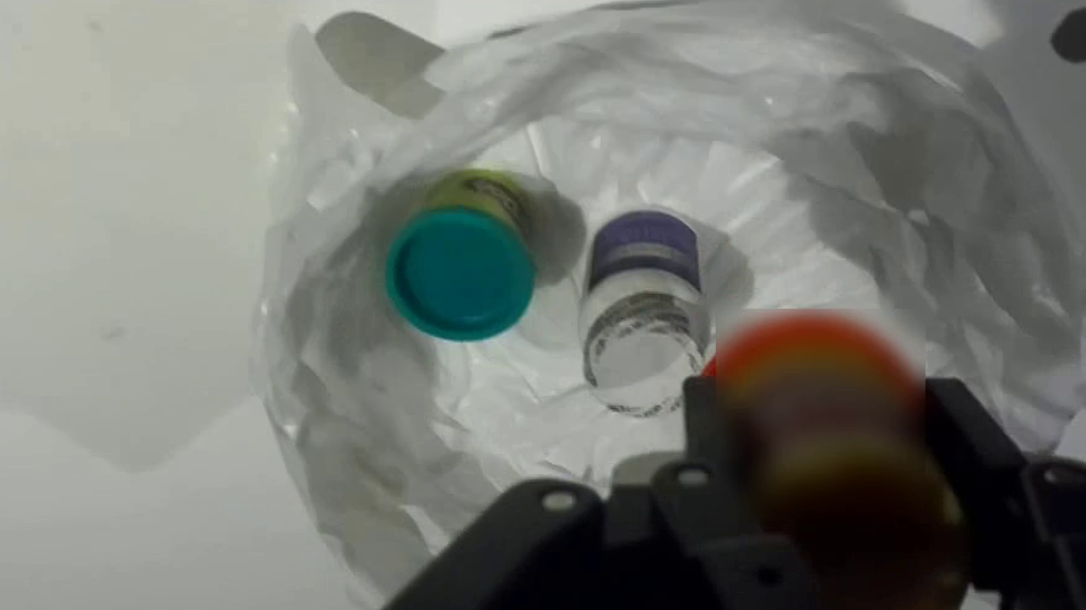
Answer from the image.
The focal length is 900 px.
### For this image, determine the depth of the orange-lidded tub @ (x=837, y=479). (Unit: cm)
Roughly 13.3 cm from the viewpoint.

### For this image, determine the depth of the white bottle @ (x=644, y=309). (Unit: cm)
Roughly 28.8 cm from the viewpoint.

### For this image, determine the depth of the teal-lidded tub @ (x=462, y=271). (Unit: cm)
Roughly 30.7 cm from the viewpoint.

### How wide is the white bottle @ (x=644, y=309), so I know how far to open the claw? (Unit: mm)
Close to 42 mm.

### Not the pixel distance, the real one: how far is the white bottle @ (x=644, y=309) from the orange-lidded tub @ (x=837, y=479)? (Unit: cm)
Somewhere around 16.1 cm.

